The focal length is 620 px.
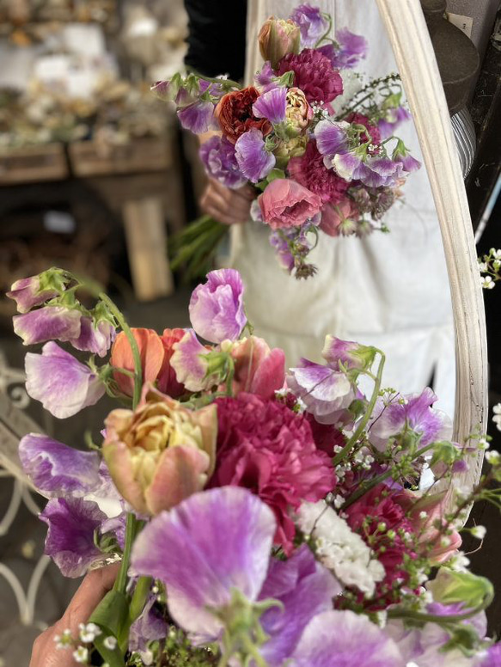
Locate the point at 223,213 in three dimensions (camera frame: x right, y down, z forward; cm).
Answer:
(-4, -16, 80)

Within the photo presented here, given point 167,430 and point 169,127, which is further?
point 169,127

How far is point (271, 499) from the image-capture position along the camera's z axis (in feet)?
0.95

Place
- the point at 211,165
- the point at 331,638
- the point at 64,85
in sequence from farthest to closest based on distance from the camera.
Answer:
the point at 64,85
the point at 211,165
the point at 331,638

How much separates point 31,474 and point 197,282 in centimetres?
169

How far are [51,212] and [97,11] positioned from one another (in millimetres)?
799

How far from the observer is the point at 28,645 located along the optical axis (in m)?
1.10

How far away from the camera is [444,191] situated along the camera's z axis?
39 cm

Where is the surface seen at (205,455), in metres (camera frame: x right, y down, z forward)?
(-0.02, 0.06, 0.28)

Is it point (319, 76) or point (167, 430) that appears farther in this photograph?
point (319, 76)

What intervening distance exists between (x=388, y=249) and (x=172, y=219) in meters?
1.79

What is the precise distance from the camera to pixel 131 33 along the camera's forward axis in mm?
2348

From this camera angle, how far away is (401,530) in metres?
0.33

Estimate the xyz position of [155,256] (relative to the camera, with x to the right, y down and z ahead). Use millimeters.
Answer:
(-360, -290, 2326)

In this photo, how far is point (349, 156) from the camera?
1.60 ft

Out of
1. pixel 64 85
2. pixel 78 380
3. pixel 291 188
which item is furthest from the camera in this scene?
pixel 64 85

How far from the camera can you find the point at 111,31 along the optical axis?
95.9 inches

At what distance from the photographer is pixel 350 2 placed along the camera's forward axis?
661 millimetres

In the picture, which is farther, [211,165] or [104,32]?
[104,32]

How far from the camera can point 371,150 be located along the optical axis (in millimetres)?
494

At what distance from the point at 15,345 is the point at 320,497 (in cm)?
193

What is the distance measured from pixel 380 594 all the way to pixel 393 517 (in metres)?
0.04

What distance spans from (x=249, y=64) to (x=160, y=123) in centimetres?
167
